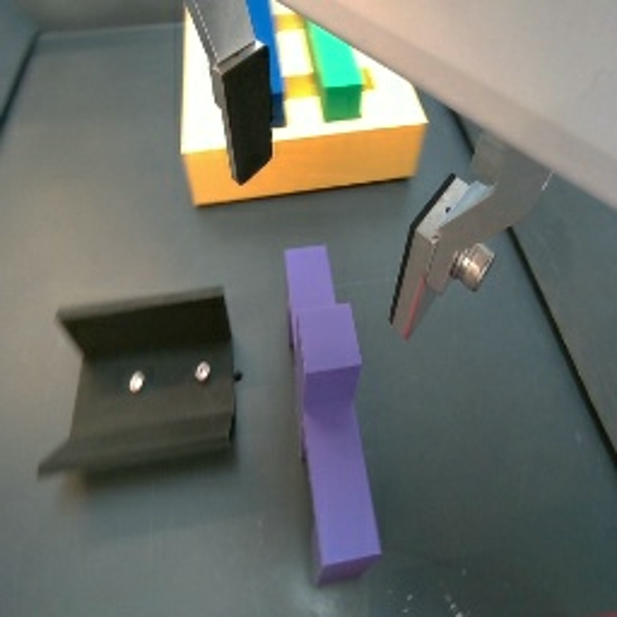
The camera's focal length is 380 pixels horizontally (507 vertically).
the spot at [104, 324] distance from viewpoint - 0.276 metres
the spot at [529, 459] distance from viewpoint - 0.276 metres
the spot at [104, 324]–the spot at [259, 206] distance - 0.172 metres
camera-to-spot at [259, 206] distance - 0.384 metres
